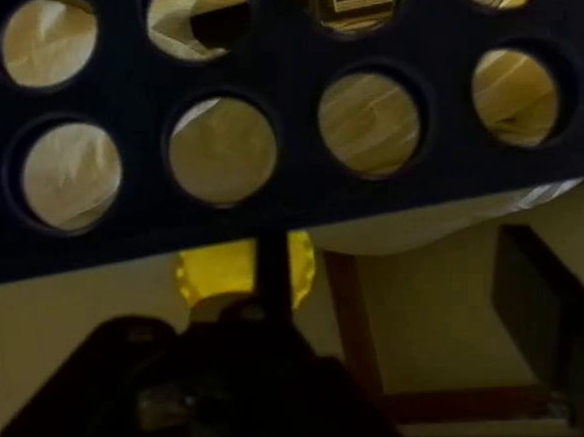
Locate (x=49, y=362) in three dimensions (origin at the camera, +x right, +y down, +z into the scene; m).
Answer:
(-0.466, 0.275, 1.399)

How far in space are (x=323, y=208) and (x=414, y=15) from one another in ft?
0.161

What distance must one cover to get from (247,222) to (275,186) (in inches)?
0.41

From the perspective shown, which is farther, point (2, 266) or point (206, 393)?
point (2, 266)

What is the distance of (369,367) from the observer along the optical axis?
204.8 cm

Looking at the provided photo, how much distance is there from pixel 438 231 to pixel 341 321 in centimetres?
61.1

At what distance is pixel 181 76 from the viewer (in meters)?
0.162

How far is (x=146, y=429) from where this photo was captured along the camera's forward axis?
0.115 m

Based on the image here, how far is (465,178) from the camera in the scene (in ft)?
0.551

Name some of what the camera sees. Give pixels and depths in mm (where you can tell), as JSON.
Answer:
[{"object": "yellow chip", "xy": [221, 264]}, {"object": "dark gameboard", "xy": [284, 67], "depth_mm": 164}]

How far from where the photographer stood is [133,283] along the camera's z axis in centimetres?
152.6

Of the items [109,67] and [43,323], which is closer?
[109,67]

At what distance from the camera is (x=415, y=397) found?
1997 mm

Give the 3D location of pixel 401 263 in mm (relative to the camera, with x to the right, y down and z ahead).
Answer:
(296, 122, 2008)

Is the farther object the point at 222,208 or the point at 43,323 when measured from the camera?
the point at 43,323

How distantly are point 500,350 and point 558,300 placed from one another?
1.798 m

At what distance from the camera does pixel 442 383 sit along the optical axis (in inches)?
76.50

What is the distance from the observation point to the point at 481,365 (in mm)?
1879
